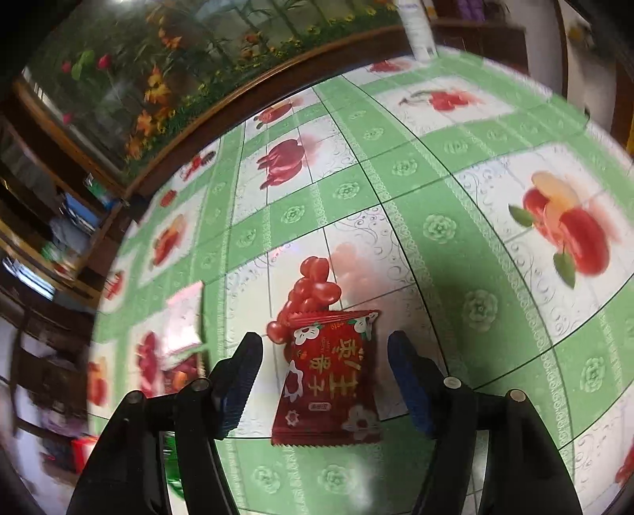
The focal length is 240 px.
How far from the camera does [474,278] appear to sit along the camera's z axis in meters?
0.119

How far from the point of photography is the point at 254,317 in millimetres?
169

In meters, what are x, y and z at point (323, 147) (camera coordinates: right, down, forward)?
(0.000, -0.134, 0.236)

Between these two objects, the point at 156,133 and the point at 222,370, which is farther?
the point at 156,133

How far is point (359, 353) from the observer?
4.97 inches

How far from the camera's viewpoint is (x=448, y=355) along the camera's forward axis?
0.353 feet

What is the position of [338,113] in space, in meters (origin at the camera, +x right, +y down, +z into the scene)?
(0.019, -0.205, 0.266)

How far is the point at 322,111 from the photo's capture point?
0.286m

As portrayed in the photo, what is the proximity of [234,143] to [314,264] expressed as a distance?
0.326 m

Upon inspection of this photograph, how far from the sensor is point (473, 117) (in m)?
0.173

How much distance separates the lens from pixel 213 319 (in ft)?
0.614

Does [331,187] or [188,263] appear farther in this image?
[188,263]

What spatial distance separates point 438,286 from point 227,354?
5.95 inches

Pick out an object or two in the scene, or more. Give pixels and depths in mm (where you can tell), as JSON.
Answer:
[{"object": "white bottle", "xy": [416, 31]}, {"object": "red packet", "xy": [328, 388], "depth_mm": 123}]

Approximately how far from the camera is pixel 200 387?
0.232 ft

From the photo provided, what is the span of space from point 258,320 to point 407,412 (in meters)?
0.114

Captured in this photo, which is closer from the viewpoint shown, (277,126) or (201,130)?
(277,126)

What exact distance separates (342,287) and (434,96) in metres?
0.255
